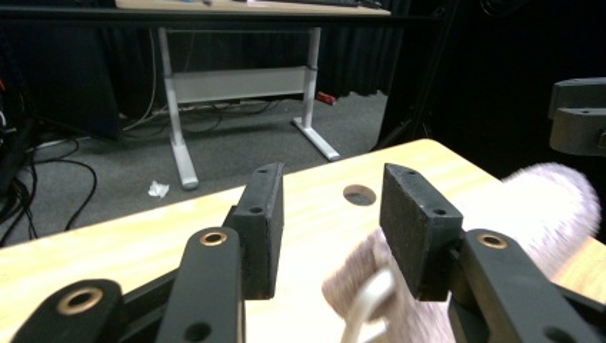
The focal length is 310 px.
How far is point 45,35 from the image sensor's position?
4.009 feet

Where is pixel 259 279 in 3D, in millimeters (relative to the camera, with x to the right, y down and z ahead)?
(-11, 27, 77)

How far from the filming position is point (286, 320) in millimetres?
297

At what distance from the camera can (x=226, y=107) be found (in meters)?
2.046

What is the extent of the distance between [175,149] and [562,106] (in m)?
1.550

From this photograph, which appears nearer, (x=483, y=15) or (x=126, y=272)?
(x=126, y=272)

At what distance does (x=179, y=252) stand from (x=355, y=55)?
2.168 metres

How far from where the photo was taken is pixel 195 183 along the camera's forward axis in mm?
1350

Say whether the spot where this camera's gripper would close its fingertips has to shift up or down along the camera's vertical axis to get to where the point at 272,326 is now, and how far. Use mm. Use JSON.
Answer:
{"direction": "down", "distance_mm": 138}

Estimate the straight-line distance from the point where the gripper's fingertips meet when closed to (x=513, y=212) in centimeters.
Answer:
10.0

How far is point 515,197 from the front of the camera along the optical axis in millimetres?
160

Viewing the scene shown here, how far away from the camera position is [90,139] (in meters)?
1.617

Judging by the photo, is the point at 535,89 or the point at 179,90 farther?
the point at 179,90

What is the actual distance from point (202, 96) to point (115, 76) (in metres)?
0.514

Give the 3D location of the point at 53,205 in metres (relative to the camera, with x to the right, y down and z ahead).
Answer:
(-0.987, 0.131, 1.215)

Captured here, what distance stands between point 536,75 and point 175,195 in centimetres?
147.6

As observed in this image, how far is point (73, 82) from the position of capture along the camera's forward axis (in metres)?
1.288

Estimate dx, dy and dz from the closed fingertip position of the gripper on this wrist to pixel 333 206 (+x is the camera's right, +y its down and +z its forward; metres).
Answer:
(0.033, 0.041, 0.322)

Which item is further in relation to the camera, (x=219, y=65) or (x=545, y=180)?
(x=219, y=65)

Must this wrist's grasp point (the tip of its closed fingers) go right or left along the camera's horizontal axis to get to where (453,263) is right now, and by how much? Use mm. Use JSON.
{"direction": "right", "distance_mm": 25}

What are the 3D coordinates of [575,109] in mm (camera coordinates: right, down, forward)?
(153, -35, 173)

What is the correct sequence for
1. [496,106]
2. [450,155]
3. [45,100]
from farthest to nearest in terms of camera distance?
[45,100]
[496,106]
[450,155]

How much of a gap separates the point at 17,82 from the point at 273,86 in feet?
3.916

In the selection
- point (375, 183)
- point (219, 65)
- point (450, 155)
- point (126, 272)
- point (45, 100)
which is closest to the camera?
point (126, 272)

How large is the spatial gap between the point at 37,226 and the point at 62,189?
0.706 feet

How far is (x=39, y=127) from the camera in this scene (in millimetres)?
1590

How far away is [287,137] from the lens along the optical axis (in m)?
1.812
